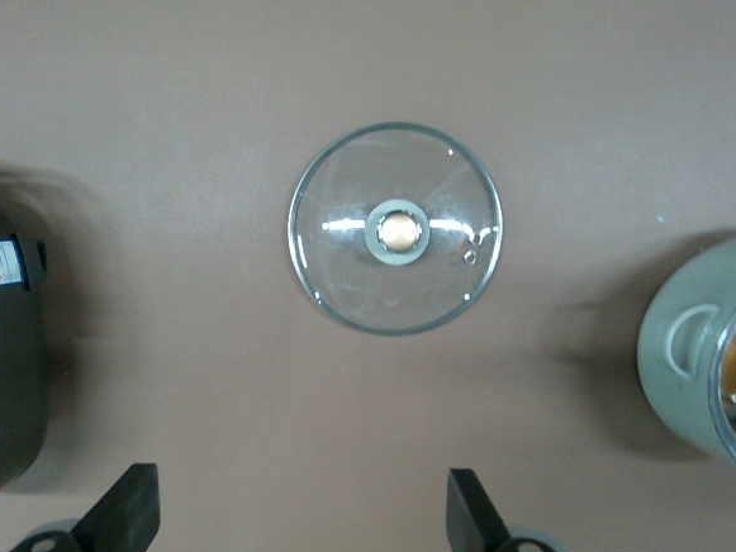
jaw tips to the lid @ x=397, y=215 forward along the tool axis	36.8 centimeters
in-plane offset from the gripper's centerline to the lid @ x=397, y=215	right 7.6 centimeters and up 12.9 centimeters
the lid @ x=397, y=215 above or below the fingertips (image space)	above
